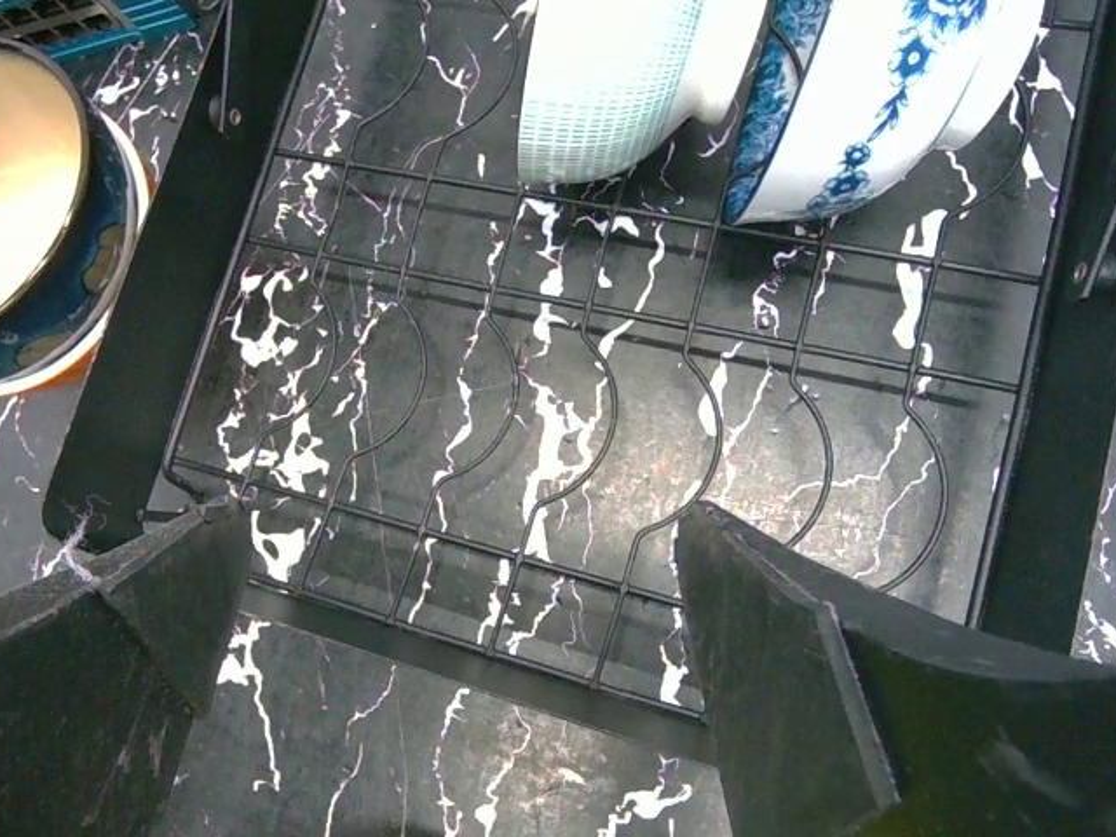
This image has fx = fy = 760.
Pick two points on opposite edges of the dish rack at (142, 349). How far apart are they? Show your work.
True span: about 28.7 cm
Edges: (145, 234), (1110, 414)
Apparent span = sqrt((1110 - 145)^2 + (414 - 234)^2) = 982 px
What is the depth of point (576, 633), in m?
0.269
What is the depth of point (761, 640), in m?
0.103
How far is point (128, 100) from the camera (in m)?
0.347
